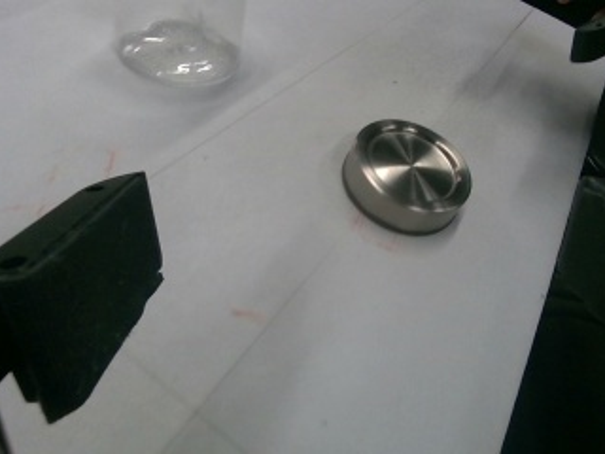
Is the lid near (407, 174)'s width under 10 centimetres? Yes
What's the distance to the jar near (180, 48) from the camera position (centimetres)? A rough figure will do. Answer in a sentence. The distance between the lens and the jar near (180, 48) is 27 centimetres.
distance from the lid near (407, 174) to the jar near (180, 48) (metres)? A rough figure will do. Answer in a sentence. Measured in 3D, the distance from the lid near (407, 174) to the jar near (180, 48) is 0.17 metres.
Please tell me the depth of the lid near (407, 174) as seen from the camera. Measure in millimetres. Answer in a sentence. The lid near (407, 174) sits 227 millimetres from the camera.
